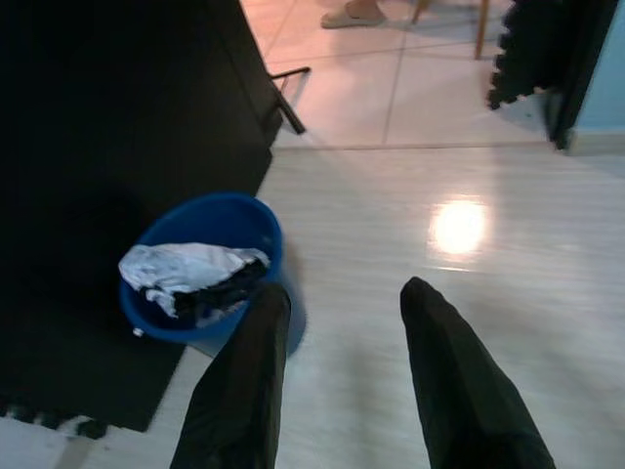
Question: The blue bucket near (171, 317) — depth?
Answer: About 65.2 centimetres from the camera.

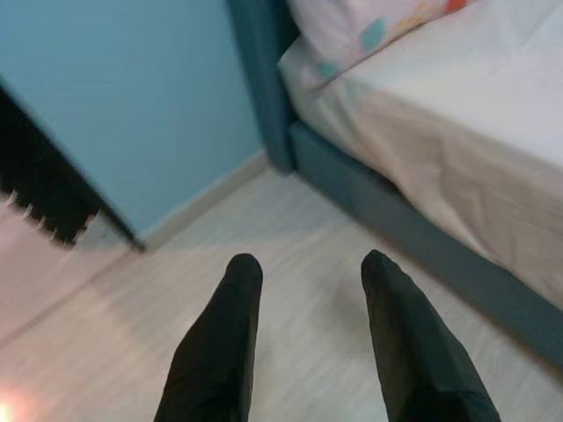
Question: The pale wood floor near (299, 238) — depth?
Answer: About 84.8 centimetres from the camera.

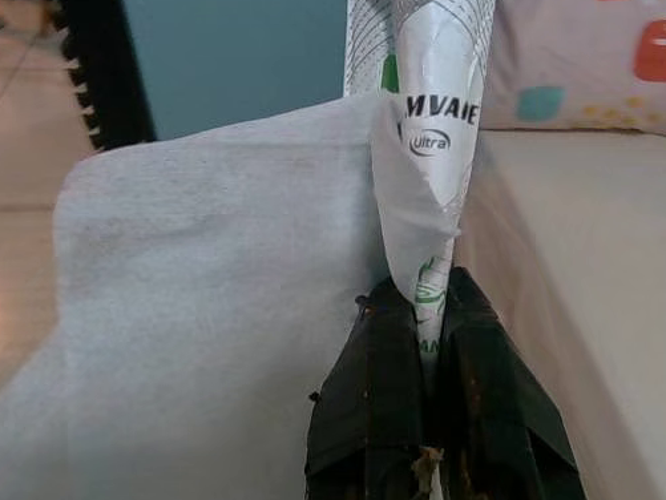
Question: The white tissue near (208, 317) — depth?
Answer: About 10.0 centimetres from the camera.

